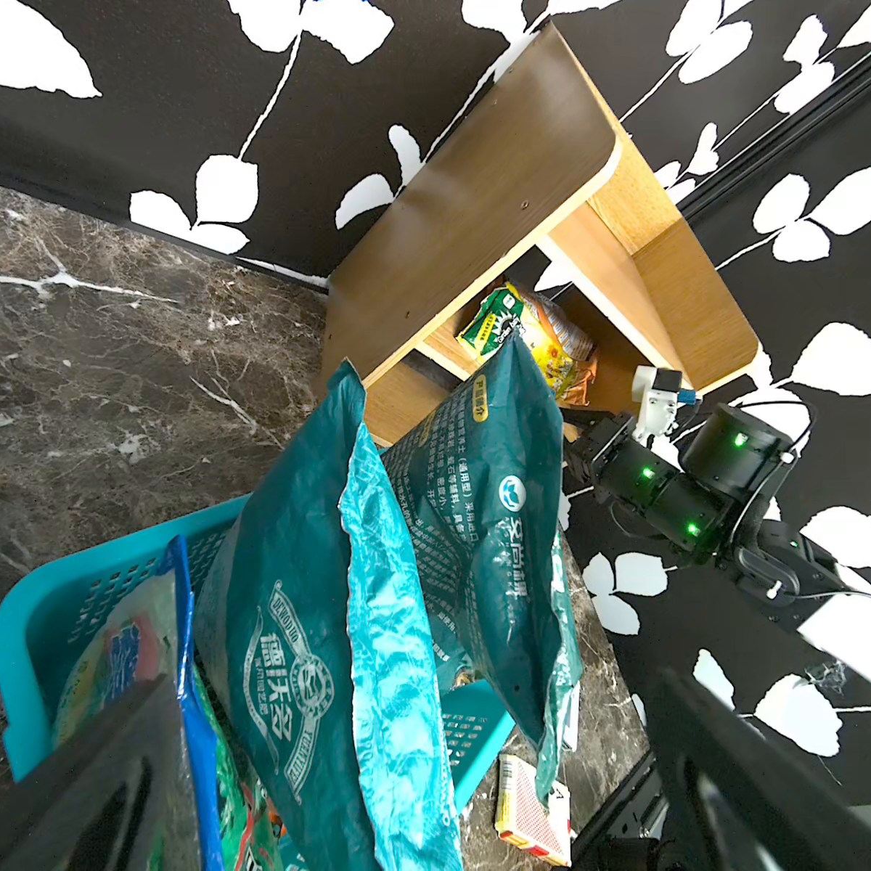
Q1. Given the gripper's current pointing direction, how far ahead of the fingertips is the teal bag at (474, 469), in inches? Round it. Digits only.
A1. 5

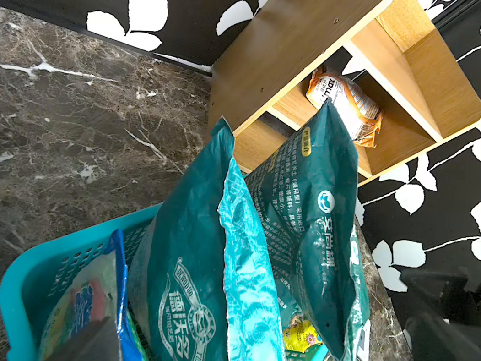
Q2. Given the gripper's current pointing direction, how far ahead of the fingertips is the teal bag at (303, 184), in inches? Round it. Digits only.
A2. 7

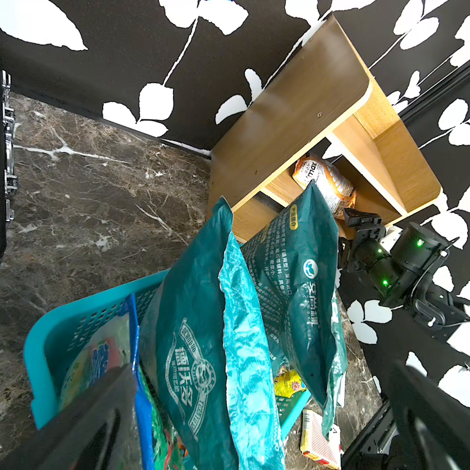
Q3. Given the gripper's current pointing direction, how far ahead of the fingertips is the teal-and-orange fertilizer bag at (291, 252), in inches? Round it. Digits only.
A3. 7

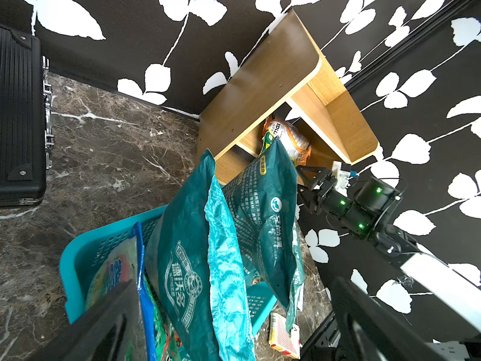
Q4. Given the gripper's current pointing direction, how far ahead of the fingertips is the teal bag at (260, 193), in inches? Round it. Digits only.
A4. 7

